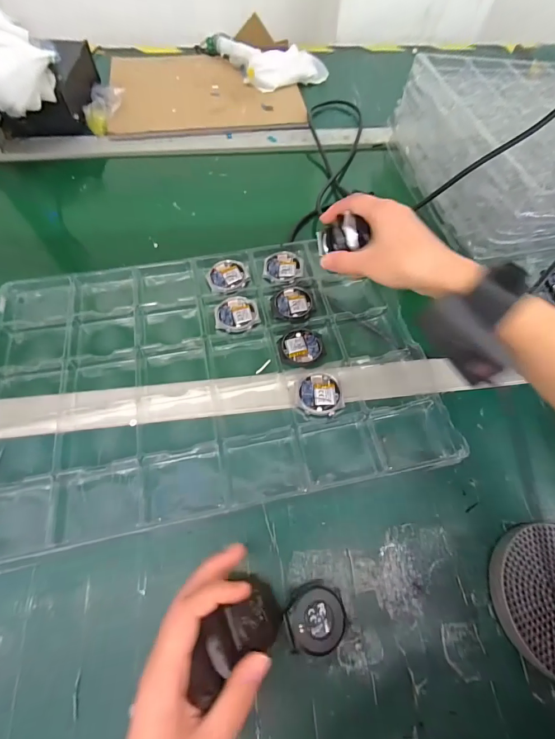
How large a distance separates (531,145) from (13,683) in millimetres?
736

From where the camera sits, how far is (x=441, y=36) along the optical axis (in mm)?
1160

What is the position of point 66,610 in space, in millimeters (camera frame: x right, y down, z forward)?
(-167, 190, 273)

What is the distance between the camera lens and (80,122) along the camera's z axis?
0.535 metres

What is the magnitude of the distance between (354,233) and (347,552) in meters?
0.284

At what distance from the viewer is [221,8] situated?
139.2 cm

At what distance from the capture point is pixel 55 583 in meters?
0.280

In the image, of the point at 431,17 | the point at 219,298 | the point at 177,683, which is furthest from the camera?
the point at 431,17

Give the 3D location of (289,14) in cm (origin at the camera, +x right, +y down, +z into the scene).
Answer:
(4.4, -131.2, 127.7)

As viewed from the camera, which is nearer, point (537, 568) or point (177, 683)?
point (177, 683)

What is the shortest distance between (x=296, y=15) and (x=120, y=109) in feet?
3.872

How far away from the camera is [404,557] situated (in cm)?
29.9

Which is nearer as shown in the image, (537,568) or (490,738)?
(490,738)

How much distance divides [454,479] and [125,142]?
649 millimetres

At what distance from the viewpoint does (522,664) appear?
10.54 inches

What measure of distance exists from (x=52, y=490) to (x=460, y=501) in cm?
36.6

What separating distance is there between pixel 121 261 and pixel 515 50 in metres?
0.952

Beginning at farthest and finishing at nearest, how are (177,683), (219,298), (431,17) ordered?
(431,17), (219,298), (177,683)

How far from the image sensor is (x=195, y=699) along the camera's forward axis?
0.213 metres

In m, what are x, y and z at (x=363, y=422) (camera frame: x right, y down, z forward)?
(0.087, 0.053, 0.349)

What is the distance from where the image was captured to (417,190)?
1.670 ft

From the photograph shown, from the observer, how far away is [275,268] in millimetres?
434

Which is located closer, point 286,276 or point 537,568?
point 537,568
